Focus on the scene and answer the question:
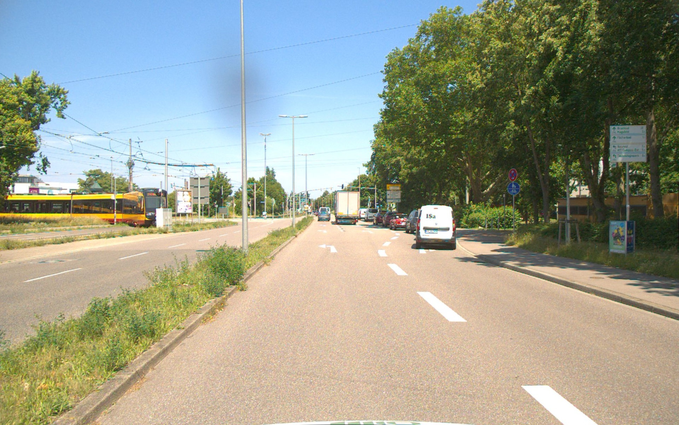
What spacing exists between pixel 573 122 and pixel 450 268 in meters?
7.47

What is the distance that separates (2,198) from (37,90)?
9.52m

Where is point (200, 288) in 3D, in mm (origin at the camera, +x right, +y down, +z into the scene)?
(-2503, 1300, 9865)

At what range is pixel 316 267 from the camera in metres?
15.8

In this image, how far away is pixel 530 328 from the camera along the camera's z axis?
773 cm

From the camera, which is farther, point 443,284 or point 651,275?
point 651,275

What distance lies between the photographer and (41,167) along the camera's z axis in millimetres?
55586

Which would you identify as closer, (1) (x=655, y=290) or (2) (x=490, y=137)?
(1) (x=655, y=290)

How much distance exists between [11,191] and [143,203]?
10.4m

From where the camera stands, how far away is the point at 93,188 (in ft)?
259

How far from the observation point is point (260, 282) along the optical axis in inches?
489

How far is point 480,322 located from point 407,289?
3.36m

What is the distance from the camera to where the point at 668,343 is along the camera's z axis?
22.9 feet

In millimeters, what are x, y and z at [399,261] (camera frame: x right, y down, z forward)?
(1737, 1600, 18225)

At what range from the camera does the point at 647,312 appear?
30.4 ft

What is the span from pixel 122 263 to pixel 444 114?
44650 mm

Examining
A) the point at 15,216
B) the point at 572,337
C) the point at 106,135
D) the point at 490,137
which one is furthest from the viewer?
the point at 15,216

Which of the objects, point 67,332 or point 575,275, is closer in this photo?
point 67,332

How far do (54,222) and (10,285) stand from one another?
49.6 m

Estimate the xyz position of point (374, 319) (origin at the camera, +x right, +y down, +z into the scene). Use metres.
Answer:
(0.43, 1.52, 8.29)

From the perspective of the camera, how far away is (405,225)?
1910 inches

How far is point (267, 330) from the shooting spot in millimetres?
7423

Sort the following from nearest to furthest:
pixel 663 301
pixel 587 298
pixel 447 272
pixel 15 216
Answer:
1. pixel 663 301
2. pixel 587 298
3. pixel 447 272
4. pixel 15 216
